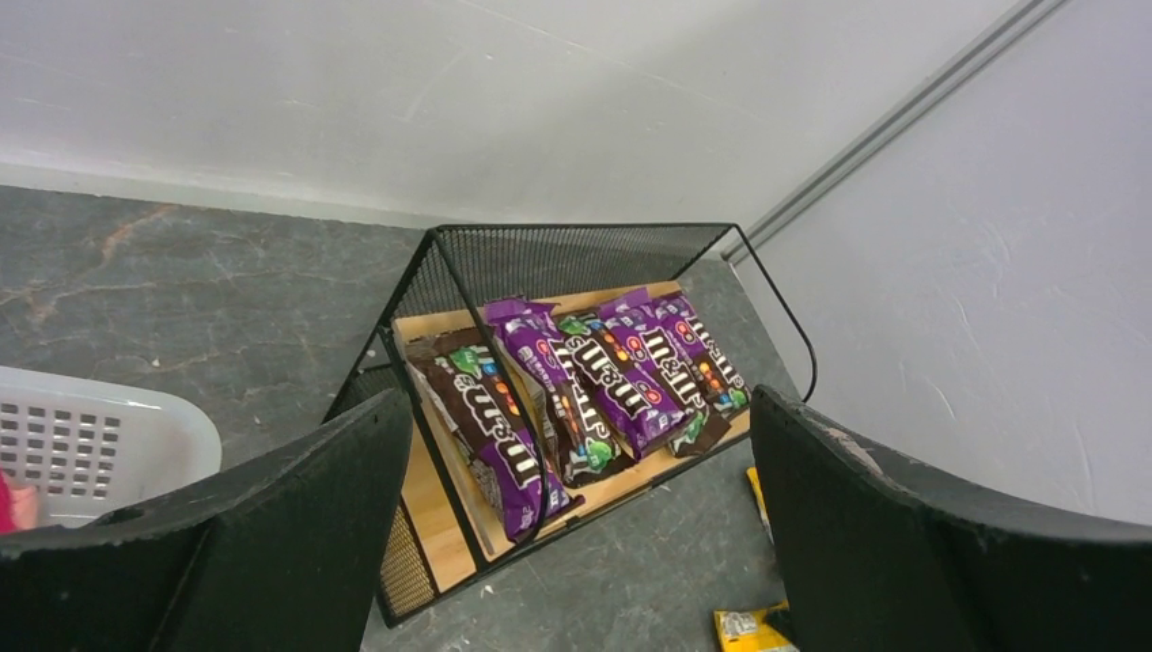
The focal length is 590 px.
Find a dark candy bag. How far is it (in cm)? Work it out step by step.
Pixel: (582, 442)
Edges: (512, 300), (601, 478)
Apparent size = sqrt((601 - 512)**2 + (478 - 300)**2) = 199 px
Real size ~ 12.5 cm
Depth = focal length * real size / apparent size = 590 * 12.5 / 199 = 37.1 cm
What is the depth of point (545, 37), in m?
0.522
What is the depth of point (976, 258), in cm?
74.9
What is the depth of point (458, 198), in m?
0.665
